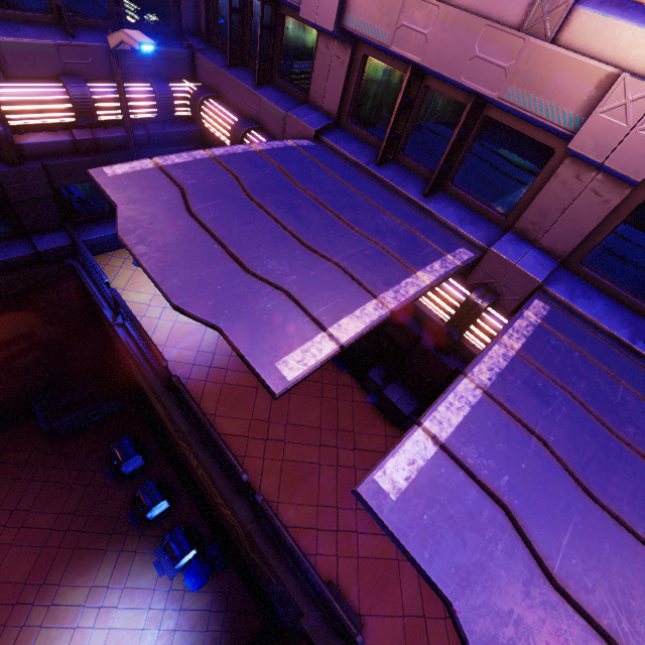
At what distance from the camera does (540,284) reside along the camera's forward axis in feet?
15.9

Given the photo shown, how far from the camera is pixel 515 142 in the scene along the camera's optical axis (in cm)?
491

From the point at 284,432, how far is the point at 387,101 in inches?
294

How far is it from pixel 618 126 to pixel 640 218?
4.85 feet

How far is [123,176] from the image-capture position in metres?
4.34

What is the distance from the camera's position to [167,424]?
9.49 metres

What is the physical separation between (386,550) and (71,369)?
41.4 feet

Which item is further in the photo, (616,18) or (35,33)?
(35,33)

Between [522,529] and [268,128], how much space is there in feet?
27.8

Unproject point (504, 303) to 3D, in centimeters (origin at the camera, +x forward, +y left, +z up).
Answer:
(521, -294, 30)

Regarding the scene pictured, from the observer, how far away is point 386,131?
6.29 metres

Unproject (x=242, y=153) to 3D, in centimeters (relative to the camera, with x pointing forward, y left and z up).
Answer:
(536, 133, 281)

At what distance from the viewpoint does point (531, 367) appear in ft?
12.0

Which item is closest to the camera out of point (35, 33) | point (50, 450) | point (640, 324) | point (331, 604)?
point (640, 324)

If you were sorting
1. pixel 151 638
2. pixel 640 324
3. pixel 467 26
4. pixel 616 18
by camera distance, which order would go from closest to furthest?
pixel 616 18
pixel 467 26
pixel 640 324
pixel 151 638

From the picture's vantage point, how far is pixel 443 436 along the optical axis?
2.88 m

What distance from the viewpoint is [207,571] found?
10047mm

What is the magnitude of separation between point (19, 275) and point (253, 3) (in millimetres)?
9097

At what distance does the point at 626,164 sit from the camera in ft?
11.8

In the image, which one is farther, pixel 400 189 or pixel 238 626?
pixel 238 626

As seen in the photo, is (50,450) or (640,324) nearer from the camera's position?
(640,324)

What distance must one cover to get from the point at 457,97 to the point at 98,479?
581 inches

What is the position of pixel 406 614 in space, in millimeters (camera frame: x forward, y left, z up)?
(6277, -1638, -5679)
